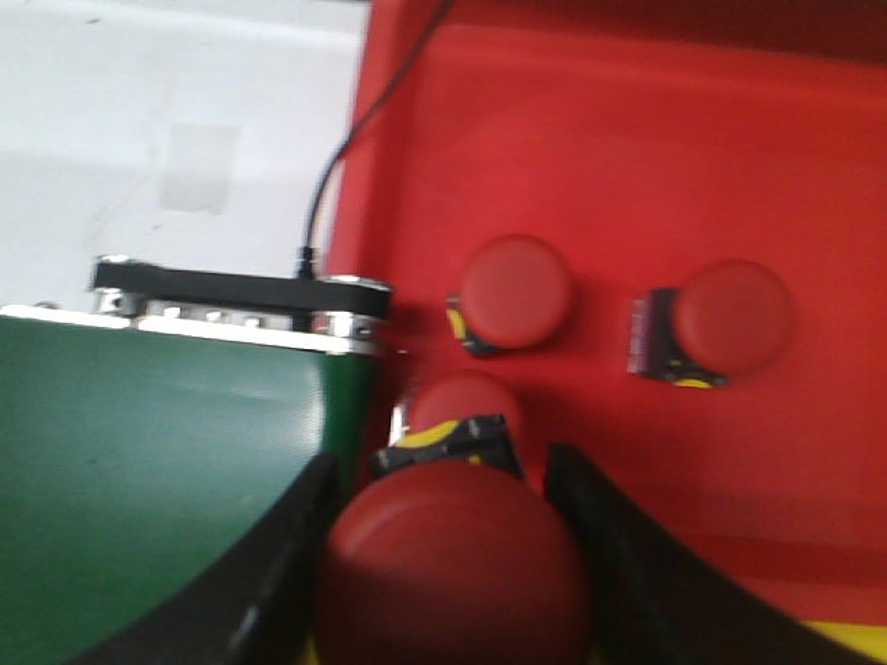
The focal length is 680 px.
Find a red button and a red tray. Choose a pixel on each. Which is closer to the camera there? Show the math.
Red button: at (735, 312), depth ≈ 22.2 cm
Red tray: at (663, 139), depth ≈ 30.8 cm
Compare the depths: 22.2 < 30.8
Closer: red button
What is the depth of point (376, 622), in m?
0.083
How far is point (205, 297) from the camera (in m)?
0.237
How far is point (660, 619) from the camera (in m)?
0.066
